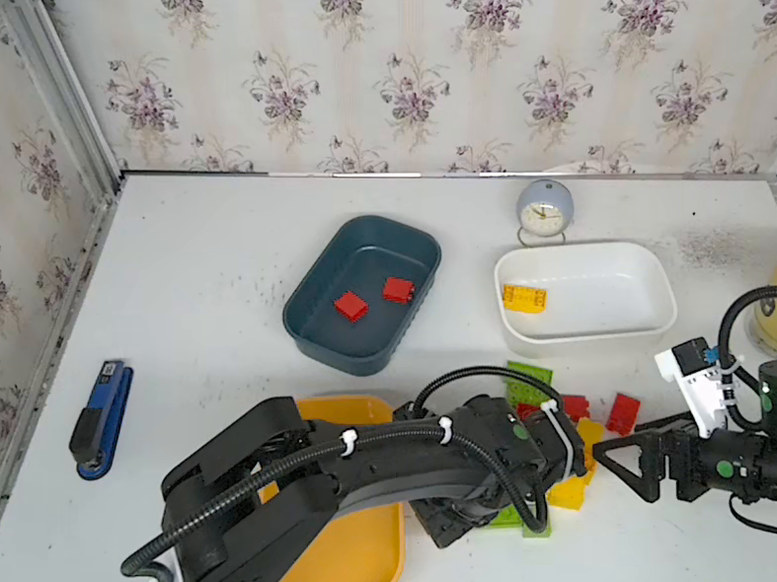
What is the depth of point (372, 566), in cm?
82.7
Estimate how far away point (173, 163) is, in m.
1.250
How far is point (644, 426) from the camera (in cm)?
79.8
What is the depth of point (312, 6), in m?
1.079
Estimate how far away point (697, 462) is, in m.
0.681
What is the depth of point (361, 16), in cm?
109.4
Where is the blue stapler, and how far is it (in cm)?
(94, 440), 88.5 cm
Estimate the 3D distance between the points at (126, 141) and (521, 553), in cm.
90.7
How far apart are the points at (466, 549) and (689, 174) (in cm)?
77.9
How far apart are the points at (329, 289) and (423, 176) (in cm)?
31.5
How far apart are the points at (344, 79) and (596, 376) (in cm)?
60.9
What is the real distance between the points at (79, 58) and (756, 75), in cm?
107.4
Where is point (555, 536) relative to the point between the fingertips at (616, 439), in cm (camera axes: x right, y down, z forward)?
-5.1, 13.8, 8.7
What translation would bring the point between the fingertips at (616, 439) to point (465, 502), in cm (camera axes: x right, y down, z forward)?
-16.5, 4.0, -7.9
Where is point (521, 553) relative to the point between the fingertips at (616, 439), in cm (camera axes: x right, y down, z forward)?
-9.2, 15.3, 7.4
